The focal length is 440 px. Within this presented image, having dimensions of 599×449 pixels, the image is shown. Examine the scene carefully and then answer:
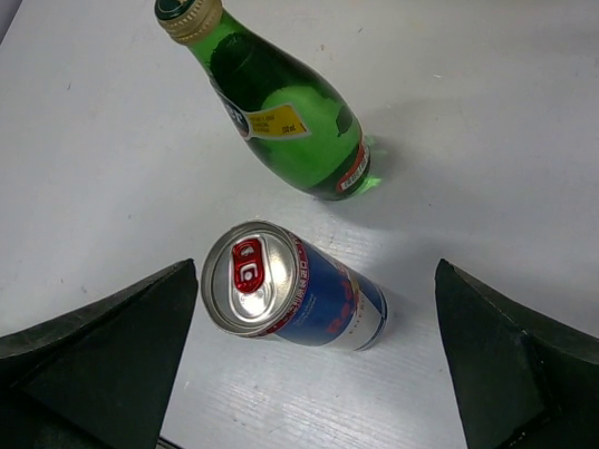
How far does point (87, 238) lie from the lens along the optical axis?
46.7 cm

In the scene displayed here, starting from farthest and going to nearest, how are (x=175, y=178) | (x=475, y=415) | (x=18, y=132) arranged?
(x=18, y=132) → (x=175, y=178) → (x=475, y=415)

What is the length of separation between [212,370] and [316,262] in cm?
19.4

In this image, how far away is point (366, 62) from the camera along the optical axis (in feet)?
1.200

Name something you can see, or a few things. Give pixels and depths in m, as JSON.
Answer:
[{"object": "blue-and-silver can", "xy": [310, 300], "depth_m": 0.192}, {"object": "green bottle", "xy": [287, 123], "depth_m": 0.247}]

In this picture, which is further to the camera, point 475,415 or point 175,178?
point 175,178

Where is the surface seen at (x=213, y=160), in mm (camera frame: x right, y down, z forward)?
(-80, -60, 416)

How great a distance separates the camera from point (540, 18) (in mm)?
305

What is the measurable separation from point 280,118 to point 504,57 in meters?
0.186

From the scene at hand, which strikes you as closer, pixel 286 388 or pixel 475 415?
pixel 475 415

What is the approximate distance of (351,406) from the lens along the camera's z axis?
0.952ft

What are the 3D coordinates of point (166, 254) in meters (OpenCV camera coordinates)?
(-0.120, 0.027, 0.408)

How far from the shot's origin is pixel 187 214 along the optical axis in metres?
0.411

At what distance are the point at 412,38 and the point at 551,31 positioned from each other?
104mm

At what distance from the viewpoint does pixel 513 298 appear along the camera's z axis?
0.861 feet

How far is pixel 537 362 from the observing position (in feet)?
0.237

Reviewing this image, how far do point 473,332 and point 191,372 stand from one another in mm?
298

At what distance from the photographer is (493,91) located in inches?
12.05
